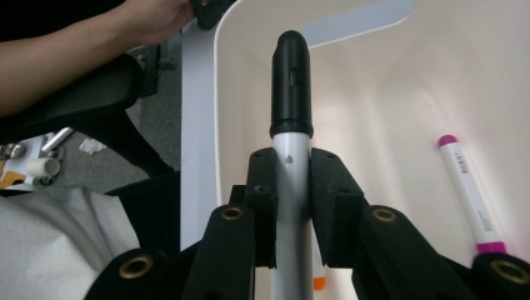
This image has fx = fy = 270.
width of the black-capped marker at column 290, row 94 in scene (cm) = 1.6
Euclidean the pink-capped marker at column 470, row 200–the black-capped marker at column 290, row 94 (cm) = 18.8
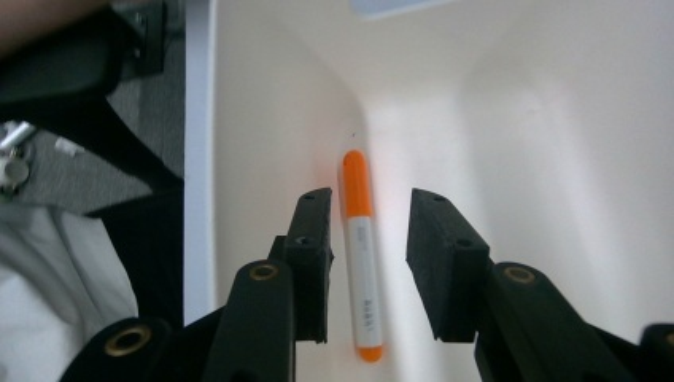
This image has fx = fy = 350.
width of the orange-capped white marker in scene (cm) = 1.9
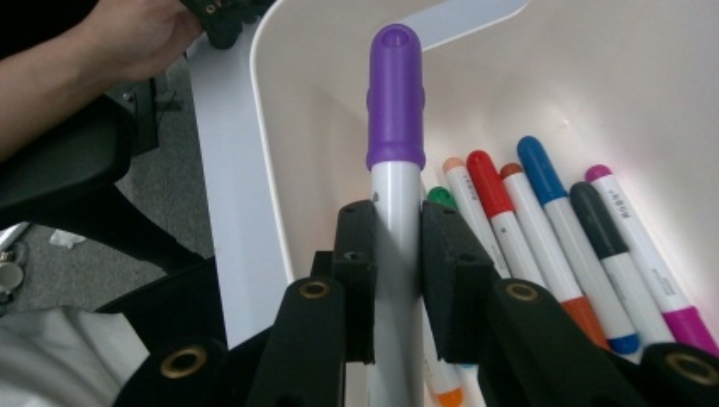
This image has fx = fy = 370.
width of the purple-capped marker in scene (cm) = 1.8
